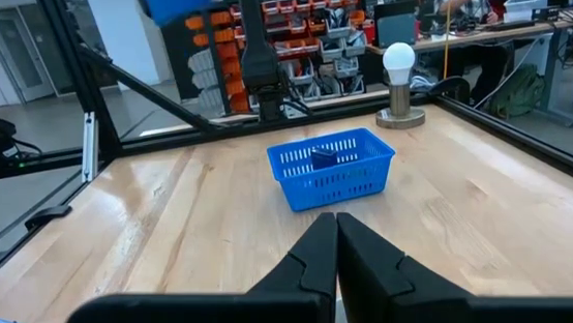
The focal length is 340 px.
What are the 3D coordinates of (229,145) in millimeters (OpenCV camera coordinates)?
(-119, -33, 705)

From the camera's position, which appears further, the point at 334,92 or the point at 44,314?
the point at 334,92

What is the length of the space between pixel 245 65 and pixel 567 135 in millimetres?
2607

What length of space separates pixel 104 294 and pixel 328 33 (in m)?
2.17

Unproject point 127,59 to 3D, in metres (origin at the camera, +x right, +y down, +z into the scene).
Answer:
(-2.369, -1.523, 5.088)

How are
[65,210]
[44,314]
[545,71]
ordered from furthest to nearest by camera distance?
[545,71] → [65,210] → [44,314]

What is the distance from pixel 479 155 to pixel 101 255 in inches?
21.28

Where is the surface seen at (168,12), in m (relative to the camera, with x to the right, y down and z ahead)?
(-0.119, -0.149, 0.341)

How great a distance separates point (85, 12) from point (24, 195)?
10.555 ft

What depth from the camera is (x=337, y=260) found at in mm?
83

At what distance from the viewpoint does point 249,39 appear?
0.68 meters

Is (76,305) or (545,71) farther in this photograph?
(545,71)

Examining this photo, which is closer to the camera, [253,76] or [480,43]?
[253,76]

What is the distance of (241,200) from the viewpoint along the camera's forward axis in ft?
1.60

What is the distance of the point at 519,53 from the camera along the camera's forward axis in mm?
2664

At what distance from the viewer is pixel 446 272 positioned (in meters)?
0.30

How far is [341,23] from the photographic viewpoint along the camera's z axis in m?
2.21

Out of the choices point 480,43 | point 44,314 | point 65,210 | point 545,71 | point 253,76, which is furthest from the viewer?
point 545,71

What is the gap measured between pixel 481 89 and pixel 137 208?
2.95 m

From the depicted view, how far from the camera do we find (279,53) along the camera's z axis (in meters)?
2.28

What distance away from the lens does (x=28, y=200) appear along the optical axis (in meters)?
2.68

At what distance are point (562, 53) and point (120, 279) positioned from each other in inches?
130.31

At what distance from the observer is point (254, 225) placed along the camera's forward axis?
0.42 metres
